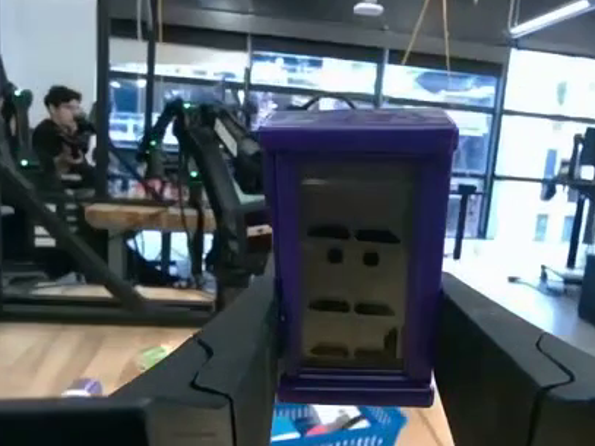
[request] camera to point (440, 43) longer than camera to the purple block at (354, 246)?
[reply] yep
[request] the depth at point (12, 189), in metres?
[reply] roughly 0.688 metres
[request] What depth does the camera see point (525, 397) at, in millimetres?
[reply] roughly 62 millimetres
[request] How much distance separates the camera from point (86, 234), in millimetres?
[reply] roughly 1781 millimetres
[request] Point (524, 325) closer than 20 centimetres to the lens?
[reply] yep
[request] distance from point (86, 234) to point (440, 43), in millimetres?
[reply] roughly 3564 millimetres
